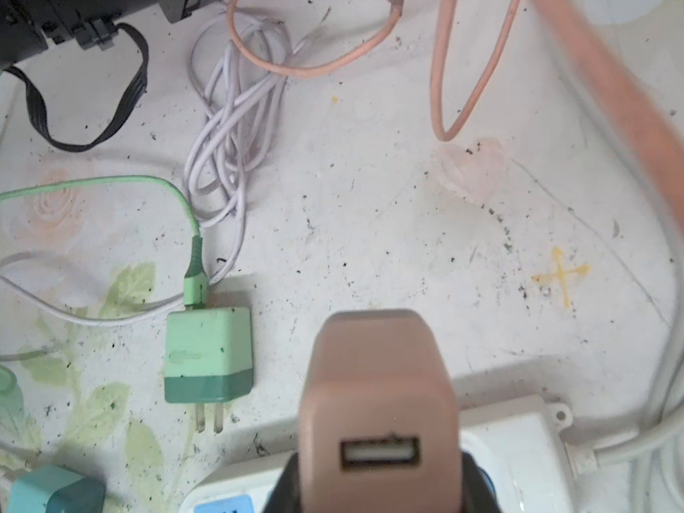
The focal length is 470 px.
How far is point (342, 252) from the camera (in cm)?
25.5
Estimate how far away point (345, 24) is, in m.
0.272
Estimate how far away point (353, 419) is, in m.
0.072
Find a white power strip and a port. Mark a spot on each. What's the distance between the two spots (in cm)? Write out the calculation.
White power strip: at (508, 432), depth ≈ 19.2 cm
Port: at (392, 452), depth ≈ 7.4 cm
Offset across the image ≈ 7.1 cm
Depth offset = 19.2 - 7.4 = 11.8 cm
Distance = √(offset across the image² + depth offset²) = √(7.1² + 11.8²) = 13.8 cm
